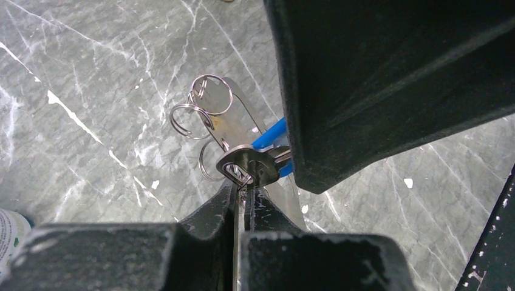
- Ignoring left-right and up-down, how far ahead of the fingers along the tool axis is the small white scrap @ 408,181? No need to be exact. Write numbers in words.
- Five centimetres.
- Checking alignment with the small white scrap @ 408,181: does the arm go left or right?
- Right.
